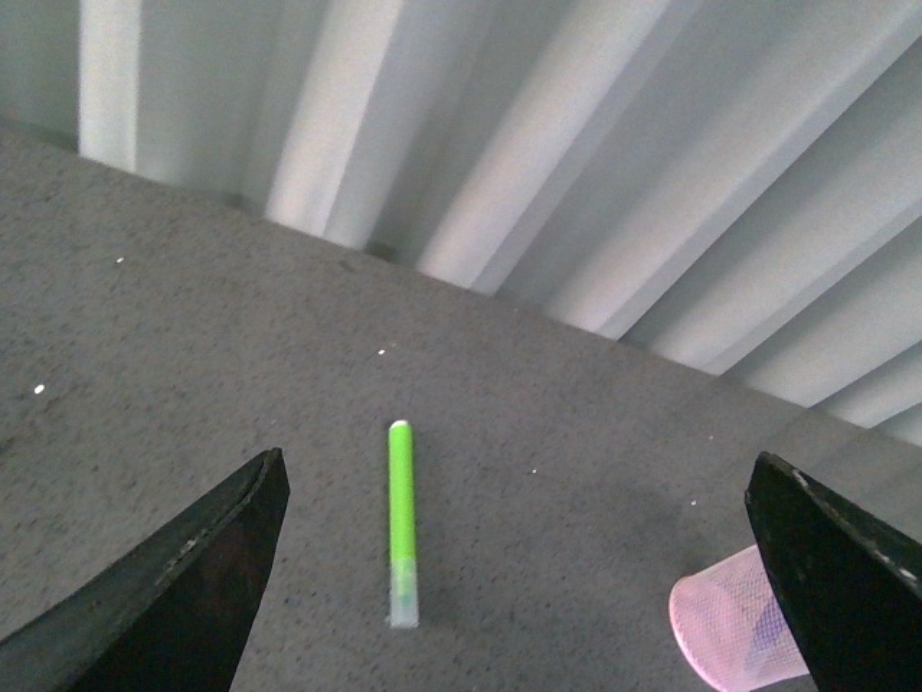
Moving straight along its axis, the tool tip reaches the level of the green pen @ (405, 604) after 12.9 centimeters.
Laterally, the green pen lies away from the gripper tips by 4.0 centimeters left.
The vertical component of the green pen's offset from the gripper axis, in the wrist image, is 21.0 centimeters down.
